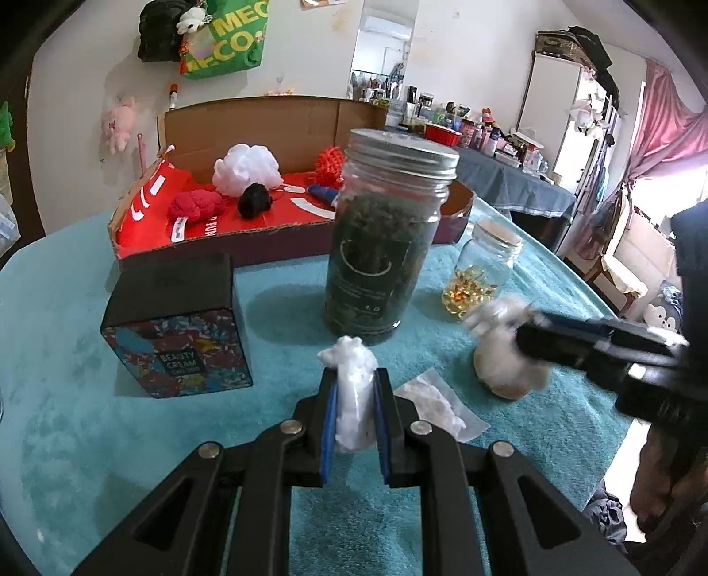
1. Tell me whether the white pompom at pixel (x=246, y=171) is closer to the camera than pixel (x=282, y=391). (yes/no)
no
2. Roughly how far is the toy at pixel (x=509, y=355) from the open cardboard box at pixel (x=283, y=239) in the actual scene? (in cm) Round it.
18
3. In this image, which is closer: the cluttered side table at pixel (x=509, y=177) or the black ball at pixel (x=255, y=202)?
black ball
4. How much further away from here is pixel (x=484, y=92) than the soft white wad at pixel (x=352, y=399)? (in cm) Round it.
108
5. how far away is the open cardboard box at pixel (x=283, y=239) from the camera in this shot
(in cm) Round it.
21
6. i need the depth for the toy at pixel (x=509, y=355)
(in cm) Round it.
13
